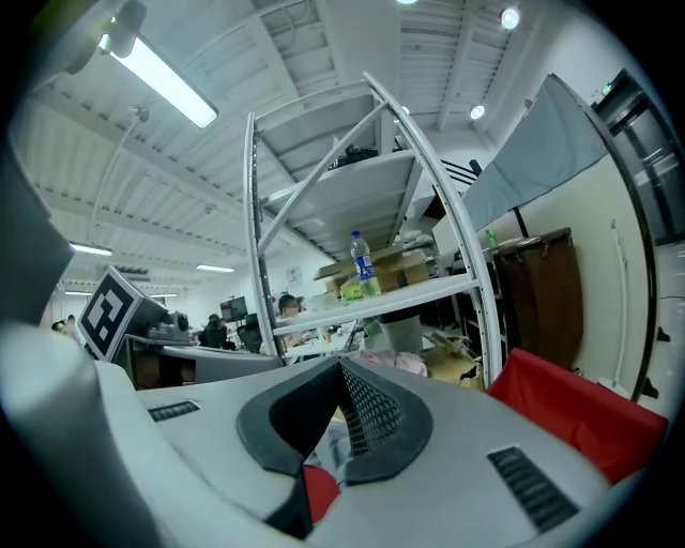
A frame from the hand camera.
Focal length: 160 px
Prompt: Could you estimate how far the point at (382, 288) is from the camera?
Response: It's roughly 67.8 centimetres from the lens.

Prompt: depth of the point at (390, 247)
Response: It's roughly 69.8 centimetres from the lens.

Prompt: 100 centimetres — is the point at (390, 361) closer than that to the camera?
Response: Yes

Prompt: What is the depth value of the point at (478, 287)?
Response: Somewhere near 34.2 centimetres.

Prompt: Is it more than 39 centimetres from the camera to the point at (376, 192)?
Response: Yes

